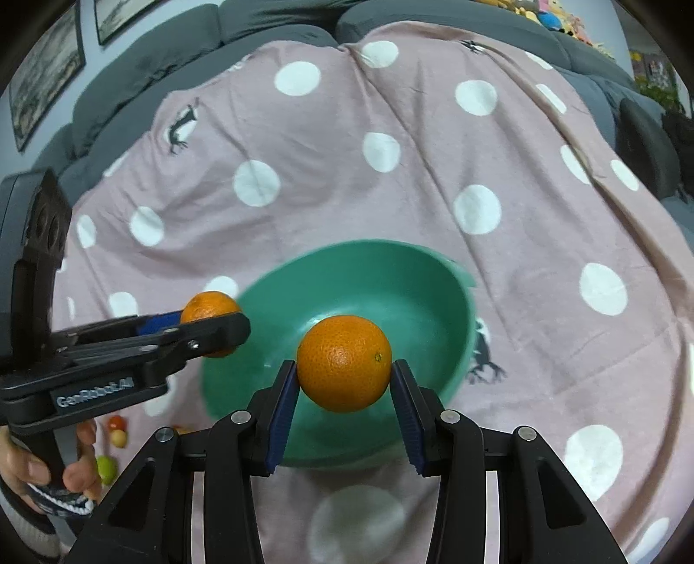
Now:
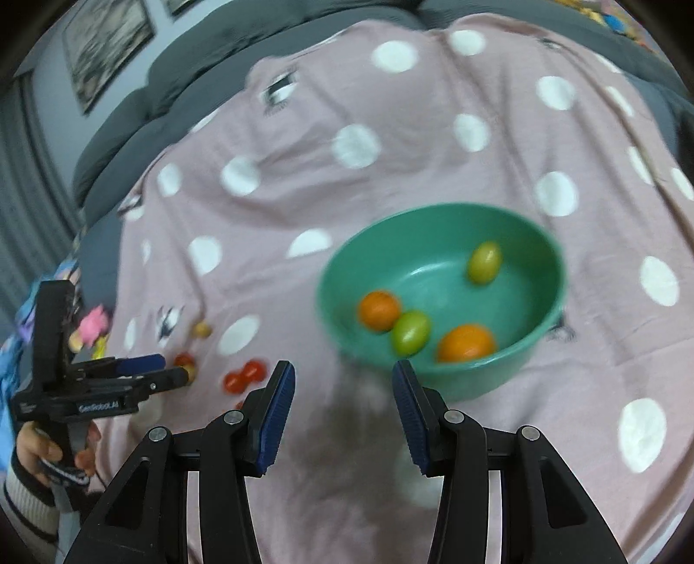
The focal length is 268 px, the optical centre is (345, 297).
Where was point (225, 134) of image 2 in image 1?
[133, 180]
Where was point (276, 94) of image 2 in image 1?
[178, 133]
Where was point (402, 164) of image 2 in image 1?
[307, 196]
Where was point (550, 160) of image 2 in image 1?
[469, 172]
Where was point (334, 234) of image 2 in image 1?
[240, 280]
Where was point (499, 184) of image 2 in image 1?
[412, 206]
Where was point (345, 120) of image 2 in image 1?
[244, 156]
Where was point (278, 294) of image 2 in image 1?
hidden
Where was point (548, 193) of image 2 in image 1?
[467, 210]
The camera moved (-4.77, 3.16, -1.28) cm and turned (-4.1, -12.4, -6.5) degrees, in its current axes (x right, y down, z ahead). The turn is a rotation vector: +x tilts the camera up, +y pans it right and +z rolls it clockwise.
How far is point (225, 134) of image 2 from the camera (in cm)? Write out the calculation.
Same point in image 1: (133, 180)
Lens distortion: too large to triangulate
Depth: about 37.5 cm
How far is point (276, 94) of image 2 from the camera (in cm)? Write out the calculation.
Same point in image 1: (178, 133)
Lens distortion: too large to triangulate
Depth: about 34.2 cm
